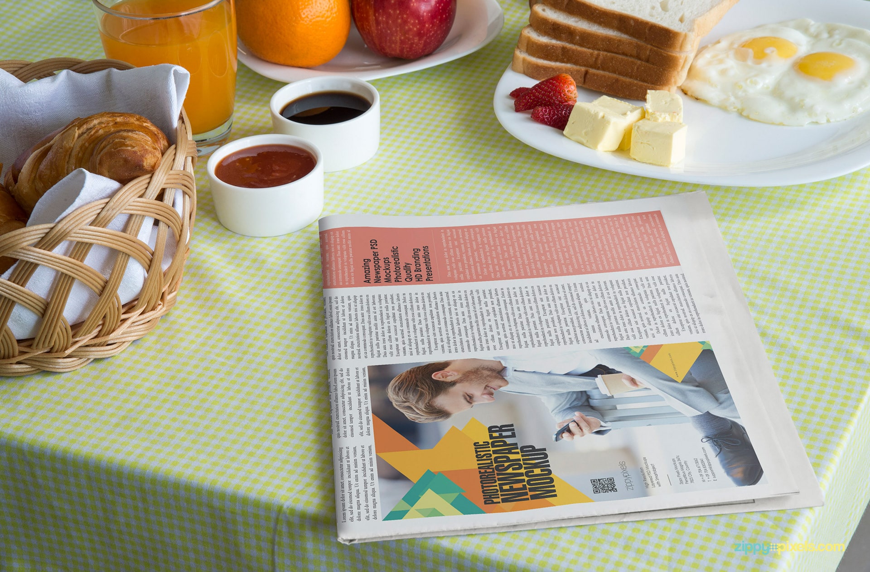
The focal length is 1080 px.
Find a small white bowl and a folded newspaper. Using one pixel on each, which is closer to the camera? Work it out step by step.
Small white bowl: at (268, 199), depth: about 67.7 cm
Folded newspaper: at (546, 374), depth: about 59.8 cm
Compare the depths: 59.8 < 67.7
Closer to the camera: folded newspaper
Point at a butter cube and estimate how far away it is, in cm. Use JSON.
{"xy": [599, 125], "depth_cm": 72.4}
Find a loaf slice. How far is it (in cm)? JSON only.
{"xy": [597, 59], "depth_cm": 79.8}
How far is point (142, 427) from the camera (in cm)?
58.4
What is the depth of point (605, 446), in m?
0.563
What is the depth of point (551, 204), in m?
0.719
